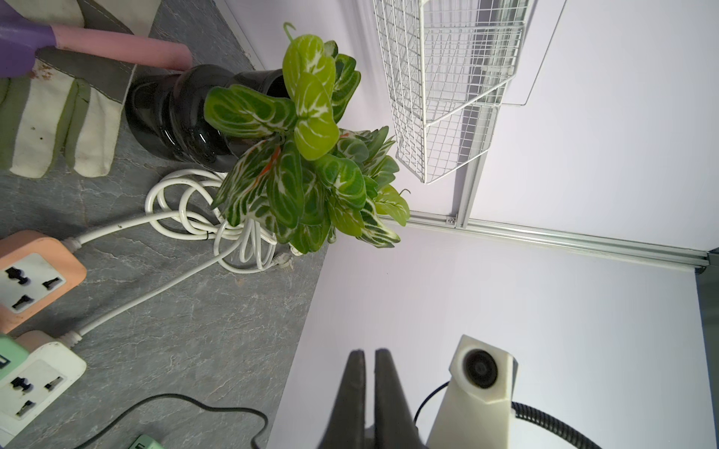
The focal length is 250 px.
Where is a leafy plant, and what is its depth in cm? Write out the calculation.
Pixel: (330, 188)
Endpoints: (296, 37), (314, 251)
Span in the image = √((314 − 296)² + (251 − 37)²) = 215 px
Real span ≈ 15.1 cm
Depth = focal length × real span ÷ span in the image = 250 × 15.1 ÷ 215 = 17.6 cm
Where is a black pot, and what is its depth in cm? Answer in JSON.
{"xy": [170, 128], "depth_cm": 26.0}
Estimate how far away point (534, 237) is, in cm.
70.2
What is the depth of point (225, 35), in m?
0.363
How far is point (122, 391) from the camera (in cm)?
29.7
